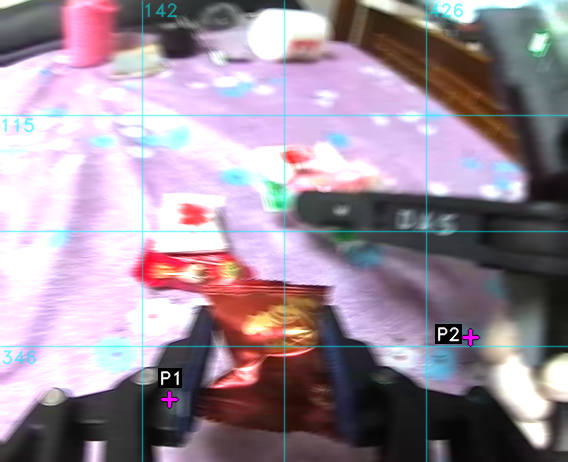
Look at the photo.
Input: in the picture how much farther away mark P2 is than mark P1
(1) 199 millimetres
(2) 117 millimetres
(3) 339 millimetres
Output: (2) 117 millimetres
